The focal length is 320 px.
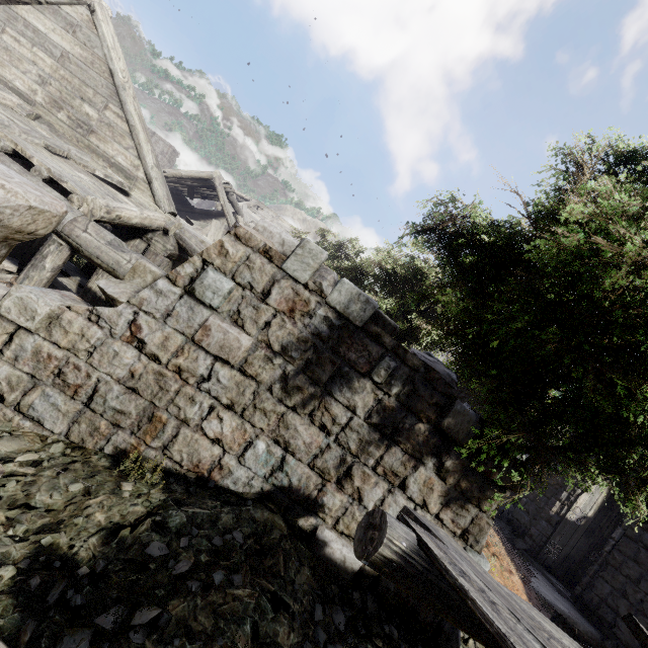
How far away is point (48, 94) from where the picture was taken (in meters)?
7.73

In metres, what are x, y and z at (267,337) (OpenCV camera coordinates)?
(-0.65, 0.16, 3.74)

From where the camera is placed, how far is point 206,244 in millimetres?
9469

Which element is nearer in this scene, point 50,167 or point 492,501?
point 492,501

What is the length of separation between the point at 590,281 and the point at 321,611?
12.8 feet

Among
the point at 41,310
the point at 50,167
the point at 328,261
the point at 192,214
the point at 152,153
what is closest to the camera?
the point at 41,310

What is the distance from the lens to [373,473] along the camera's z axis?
3900 mm

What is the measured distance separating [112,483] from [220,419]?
1.13 metres

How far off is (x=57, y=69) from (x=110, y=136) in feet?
6.59

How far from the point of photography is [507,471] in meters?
3.91

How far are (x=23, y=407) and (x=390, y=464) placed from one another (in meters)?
4.15

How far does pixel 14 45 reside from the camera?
303 inches

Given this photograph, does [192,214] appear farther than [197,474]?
Yes

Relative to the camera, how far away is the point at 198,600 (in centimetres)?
248

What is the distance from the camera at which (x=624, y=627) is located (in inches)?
298

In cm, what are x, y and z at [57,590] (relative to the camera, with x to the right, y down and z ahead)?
(-173, 173, 210)

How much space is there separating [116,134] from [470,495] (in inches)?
402

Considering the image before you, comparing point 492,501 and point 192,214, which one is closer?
point 492,501

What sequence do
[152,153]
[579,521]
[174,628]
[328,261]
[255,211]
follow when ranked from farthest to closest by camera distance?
[255,211]
[328,261]
[579,521]
[152,153]
[174,628]

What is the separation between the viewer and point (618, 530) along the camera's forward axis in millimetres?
8797

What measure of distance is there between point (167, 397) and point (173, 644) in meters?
2.13

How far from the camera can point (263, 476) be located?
12.4 ft

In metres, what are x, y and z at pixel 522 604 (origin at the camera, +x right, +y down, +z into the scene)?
(1.35, 1.90, 2.19)
